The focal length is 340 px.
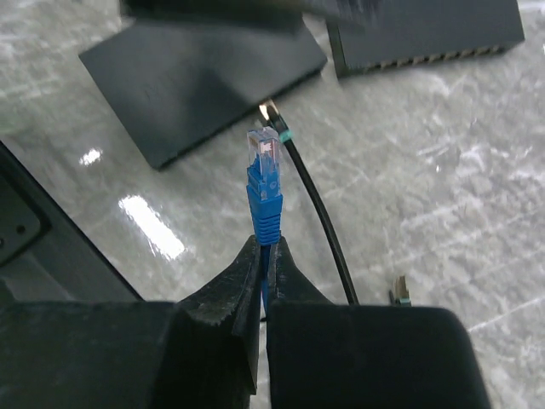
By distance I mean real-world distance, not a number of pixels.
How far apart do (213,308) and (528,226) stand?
0.33 m

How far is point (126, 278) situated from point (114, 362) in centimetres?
25.6

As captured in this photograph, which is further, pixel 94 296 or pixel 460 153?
pixel 460 153

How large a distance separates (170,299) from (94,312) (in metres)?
0.25

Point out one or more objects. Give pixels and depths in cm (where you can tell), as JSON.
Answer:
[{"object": "black cable", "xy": [319, 214]}, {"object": "plain black box", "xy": [205, 77], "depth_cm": 25.0}, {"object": "blue plug", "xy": [265, 175], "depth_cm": 11.4}, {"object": "switch", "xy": [426, 38], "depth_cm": 26.9}, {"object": "marble table", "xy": [443, 170], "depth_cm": 29.1}]

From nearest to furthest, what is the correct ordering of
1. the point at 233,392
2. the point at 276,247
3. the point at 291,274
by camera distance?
the point at 233,392, the point at 291,274, the point at 276,247

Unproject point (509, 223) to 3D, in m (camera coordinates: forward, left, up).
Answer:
(0.294, -0.205, -0.019)

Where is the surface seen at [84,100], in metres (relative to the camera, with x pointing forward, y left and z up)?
(0.264, 0.155, 0.082)

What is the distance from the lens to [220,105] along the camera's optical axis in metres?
0.25

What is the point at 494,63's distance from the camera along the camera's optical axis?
30.1 cm

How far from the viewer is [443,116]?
0.963ft

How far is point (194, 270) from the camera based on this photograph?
26.6 centimetres

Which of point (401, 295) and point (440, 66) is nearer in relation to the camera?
point (401, 295)

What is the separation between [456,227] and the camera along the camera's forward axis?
0.29 m

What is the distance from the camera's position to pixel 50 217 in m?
0.26

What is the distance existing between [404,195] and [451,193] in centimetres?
4.3

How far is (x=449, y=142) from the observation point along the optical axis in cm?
29.3

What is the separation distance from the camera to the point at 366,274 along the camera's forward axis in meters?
0.28
